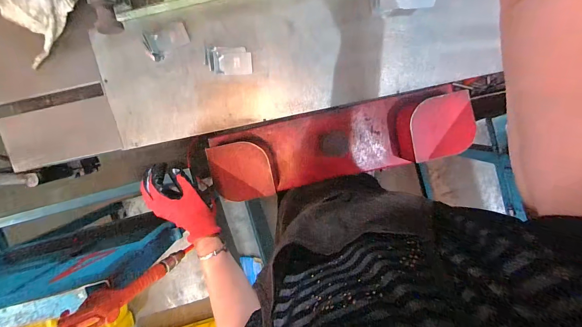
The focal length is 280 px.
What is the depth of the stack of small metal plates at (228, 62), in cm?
49.0
